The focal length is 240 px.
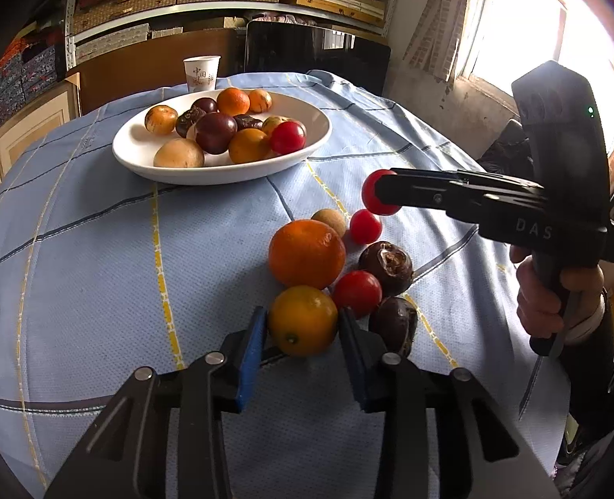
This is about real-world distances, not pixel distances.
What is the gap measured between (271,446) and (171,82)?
4.382ft

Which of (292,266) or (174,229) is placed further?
(174,229)

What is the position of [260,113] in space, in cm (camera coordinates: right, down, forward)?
(-6.6, -19.8, 30.8)

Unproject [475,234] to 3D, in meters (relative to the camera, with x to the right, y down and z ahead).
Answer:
(0.190, -0.018, 0.223)

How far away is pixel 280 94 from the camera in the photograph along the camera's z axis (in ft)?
1.017

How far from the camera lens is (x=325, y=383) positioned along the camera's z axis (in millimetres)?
118

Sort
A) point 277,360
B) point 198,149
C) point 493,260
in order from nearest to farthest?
point 277,360
point 198,149
point 493,260

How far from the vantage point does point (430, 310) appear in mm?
160

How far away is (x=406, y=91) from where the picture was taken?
4.198ft

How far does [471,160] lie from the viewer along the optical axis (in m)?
0.361

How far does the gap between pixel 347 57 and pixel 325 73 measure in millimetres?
854

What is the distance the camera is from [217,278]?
148 mm

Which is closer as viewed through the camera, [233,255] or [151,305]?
[151,305]

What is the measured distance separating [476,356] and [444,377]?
10.7 centimetres

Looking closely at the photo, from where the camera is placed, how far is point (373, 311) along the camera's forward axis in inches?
5.02

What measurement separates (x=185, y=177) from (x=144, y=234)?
0.054 metres

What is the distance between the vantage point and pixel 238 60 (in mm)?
908

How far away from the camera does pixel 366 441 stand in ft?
0.316

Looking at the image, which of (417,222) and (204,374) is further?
(417,222)

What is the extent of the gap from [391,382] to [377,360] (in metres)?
0.012

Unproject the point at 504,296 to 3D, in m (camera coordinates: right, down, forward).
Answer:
(0.198, 0.045, 0.179)

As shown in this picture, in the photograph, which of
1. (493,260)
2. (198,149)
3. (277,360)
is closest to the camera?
(277,360)

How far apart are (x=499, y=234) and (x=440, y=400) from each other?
7.0 cm
